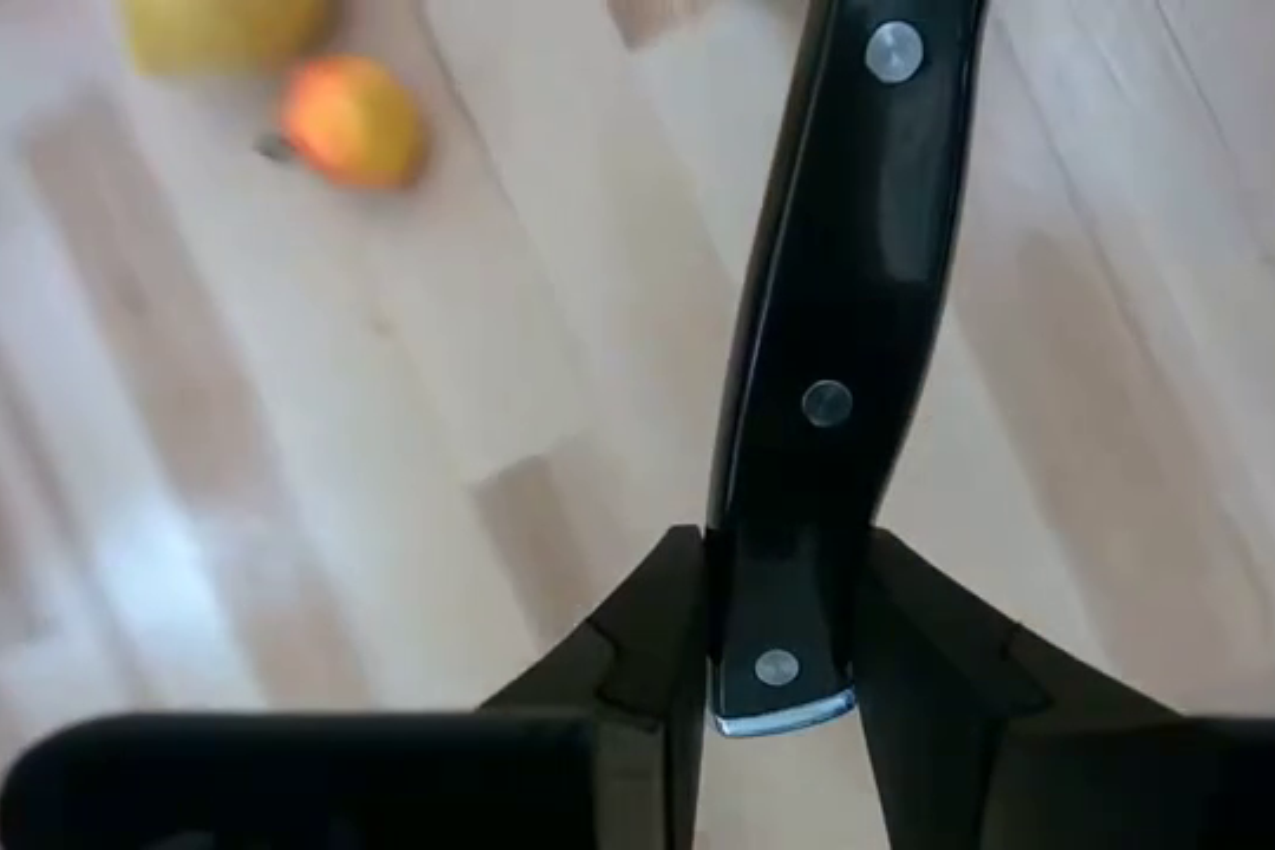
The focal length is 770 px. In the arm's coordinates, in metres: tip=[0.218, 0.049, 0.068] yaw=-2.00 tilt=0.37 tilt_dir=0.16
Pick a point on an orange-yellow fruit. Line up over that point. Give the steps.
Orange-yellow fruit: at (352, 121)
Where the gripper would land: (781, 557)
Error right in the image ~ -0.106 m
Error up in the image ~ 0.086 m
Image right, in the arm's axes = (cos(yaw), sin(yaw)) = (cos(-2.00), sin(-2.00)) = (-0.416, -0.909)
Image up, in the arm's axes = (-sin(yaw), cos(yaw)) = (0.909, -0.416)
Move = error right * image right + error up * image up = -0.106 * (-0.416, -0.909) + 0.086 * (0.909, -0.416) = (0.122, 0.061) m
Goal = tip + move = (0.218, 0.049) + (0.122, 0.061) = (0.340, 0.110) m
Length of the move = sqrt(0.122**2 + 0.061**2) = 0.136 m
Lined up already (within 0.02 m)? 0.136 >= 0.02, so no
